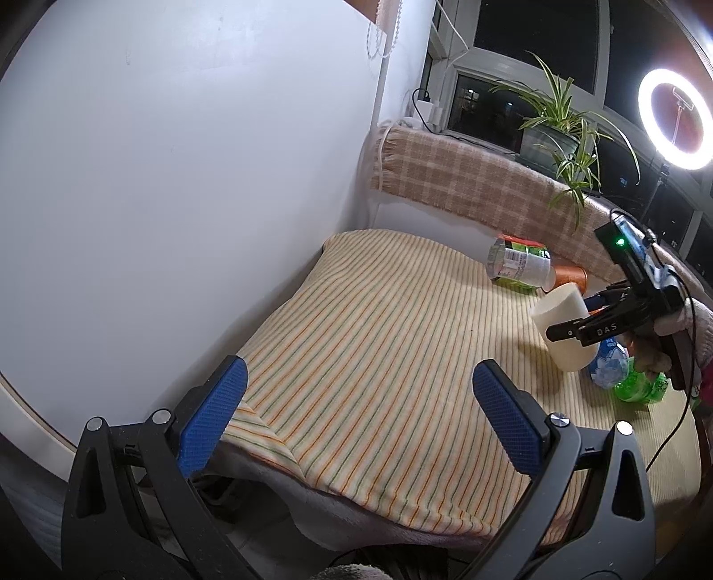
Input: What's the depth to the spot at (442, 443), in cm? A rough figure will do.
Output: 19 centimeters.
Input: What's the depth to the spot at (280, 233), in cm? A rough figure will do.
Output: 35 centimeters.
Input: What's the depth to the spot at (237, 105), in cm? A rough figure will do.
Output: 19 centimeters.
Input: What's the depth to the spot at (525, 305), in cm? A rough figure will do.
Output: 39 centimeters.
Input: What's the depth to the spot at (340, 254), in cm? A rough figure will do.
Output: 43 centimeters.
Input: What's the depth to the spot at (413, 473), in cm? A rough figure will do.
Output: 17 centimeters.
